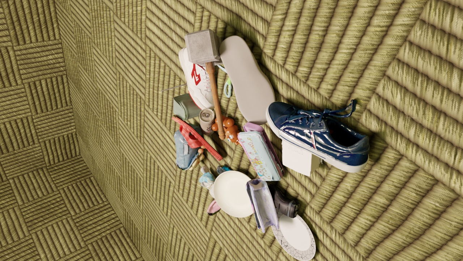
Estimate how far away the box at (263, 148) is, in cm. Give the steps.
Opposite edges: (245, 123), (277, 181)
Real size across the line of sight ≈ 19.5 cm
Size in pixels = √((277 - 245)² + (181 - 123)²) = 66 px
Focal length ≈ 330 px
Depth = focal length × real size / size in pixels = 330 × 19.5 / 66 = 97.5 cm
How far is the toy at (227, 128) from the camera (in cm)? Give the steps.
Opposite edges: (211, 125), (240, 144)
Real size across the line of sight ≈ 11.9 cm
Size in pixels = √((240 - 211)² + (144 - 125)²) = 35 px
Depth = focal length × real size / size in pixels = 330 × 11.9 / 35 = 112.2 cm
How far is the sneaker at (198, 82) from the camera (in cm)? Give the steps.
Opposite edges: (186, 47), (204, 108)
Real size across the line of sight ≈ 22.0 cm
Size in pixels = √((204 - 186)² + (108 - 47)²) = 64 px
Depth = focal length × real size / size in pixels = 330 × 22.0 / 64 = 113.4 cm
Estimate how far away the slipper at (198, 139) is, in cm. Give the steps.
Opposite edges: (173, 115), (219, 160)
Real size across the line of sight ≈ 23.9 cm
Size in pixels = √((219 - 173)² + (160 - 115)²) = 64 px
Depth = focal length × real size / size in pixels = 330 × 23.9 / 64 = 123.2 cm
